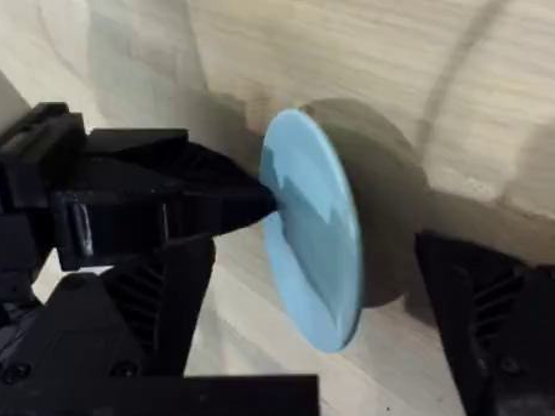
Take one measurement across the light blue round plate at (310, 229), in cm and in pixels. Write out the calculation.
Physical size ≈ 10.8 cm
Opposite edges: (299, 110), (325, 350)
Size in pixels = sqrt((325 - 299)^2 + (350 - 110)^2) = 241 px
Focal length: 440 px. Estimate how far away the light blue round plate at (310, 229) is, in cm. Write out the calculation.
Distance = focal length * physical size / size in pixels = 440 * 10.8 / 241 = 19.7 cm
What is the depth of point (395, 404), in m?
0.25
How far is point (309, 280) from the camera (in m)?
0.22
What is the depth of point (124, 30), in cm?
28.9
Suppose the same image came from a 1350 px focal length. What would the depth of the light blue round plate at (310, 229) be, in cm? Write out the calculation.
Distance = focal length * physical size / size in pixels = 1350 * 10.8 / 241 = 60.5 cm
